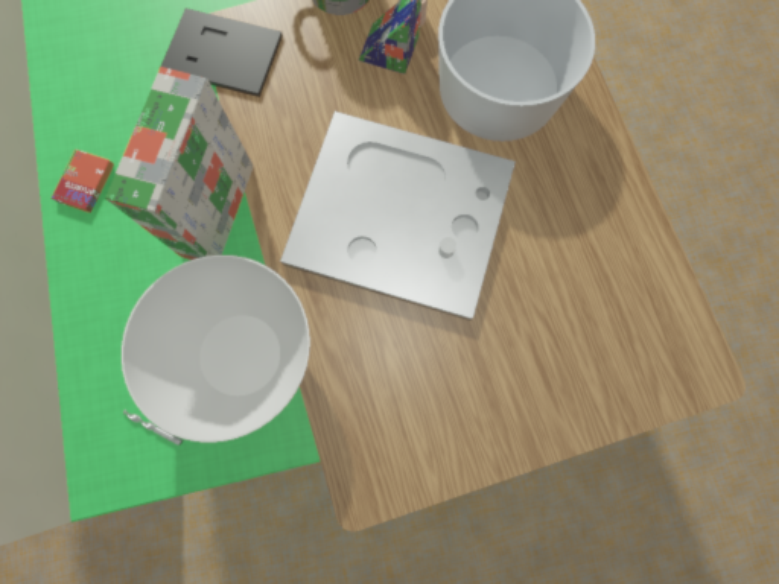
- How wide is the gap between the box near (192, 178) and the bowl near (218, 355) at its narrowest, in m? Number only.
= 0.017
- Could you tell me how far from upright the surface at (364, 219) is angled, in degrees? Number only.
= 90
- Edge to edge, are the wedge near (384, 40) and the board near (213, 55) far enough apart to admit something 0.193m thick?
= no
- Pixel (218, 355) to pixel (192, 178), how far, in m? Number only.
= 0.184
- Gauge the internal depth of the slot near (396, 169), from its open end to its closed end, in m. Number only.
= 0.005
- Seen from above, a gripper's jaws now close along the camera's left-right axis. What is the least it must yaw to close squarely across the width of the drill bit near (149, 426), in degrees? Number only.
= 64
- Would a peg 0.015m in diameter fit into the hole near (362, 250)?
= yes
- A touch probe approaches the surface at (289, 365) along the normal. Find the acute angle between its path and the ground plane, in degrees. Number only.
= 34
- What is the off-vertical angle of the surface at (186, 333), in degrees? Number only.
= 36
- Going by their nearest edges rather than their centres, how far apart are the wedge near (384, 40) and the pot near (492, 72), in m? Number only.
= 0.031
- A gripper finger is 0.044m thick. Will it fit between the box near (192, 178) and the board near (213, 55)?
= yes
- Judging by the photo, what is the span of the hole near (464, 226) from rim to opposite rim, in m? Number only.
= 0.029
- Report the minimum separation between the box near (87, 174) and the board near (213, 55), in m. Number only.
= 0.124
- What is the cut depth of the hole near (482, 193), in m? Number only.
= 0.014
